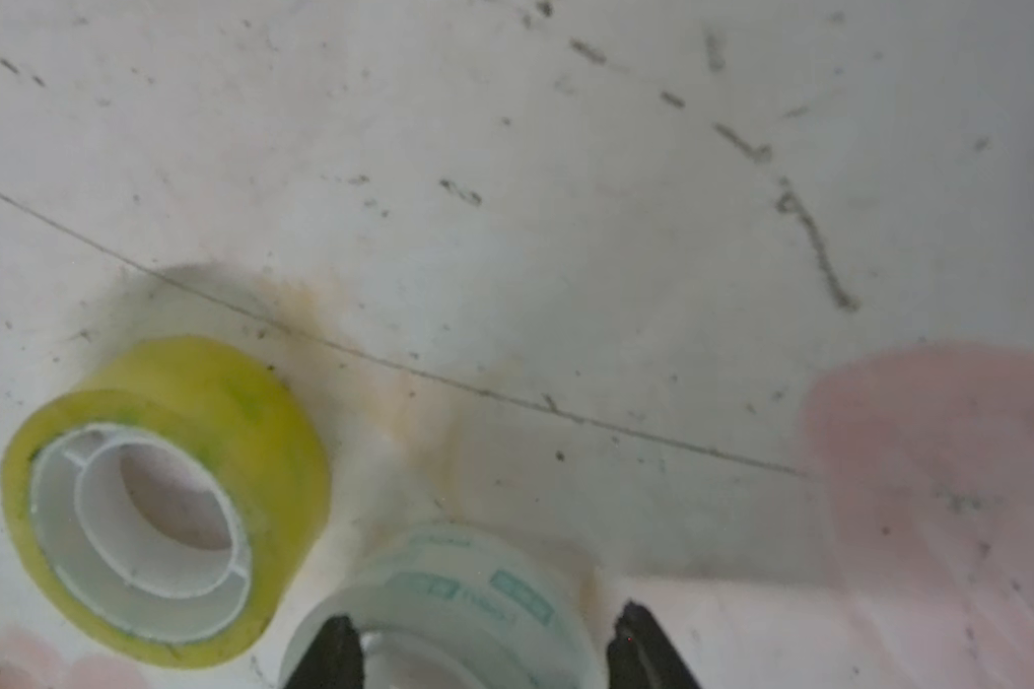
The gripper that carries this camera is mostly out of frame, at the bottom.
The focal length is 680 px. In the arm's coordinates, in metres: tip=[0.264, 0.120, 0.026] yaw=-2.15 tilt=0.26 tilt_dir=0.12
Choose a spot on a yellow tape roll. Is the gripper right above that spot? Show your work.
Yellow tape roll: pixel (182, 433)
Spot straight below the gripper: (501, 567)
Error right in the picture ≈ -0.043 m
Error up in the picture ≈ 0.027 m
Picture right, in the arm's axes = (cos(yaw), sin(yaw)) = (cos(-2.15), sin(-2.15)) = (-0.547, -0.837)
Picture up, in the arm's axes = (-sin(yaw), cos(yaw)) = (0.837, -0.547)
Move = error right * picture right + error up * picture up = -0.043 * (-0.547, -0.837) + 0.027 * (0.837, -0.547) = (0.046, 0.021) m
New position = tip + move = (0.264, 0.120) + (0.046, 0.021) = (0.310, 0.141) m
Length of the move = sqrt(0.046^2 + 0.021^2) = 0.051 m
Lined up (within 0.02 m)? 0.051 >= 0.02, so no
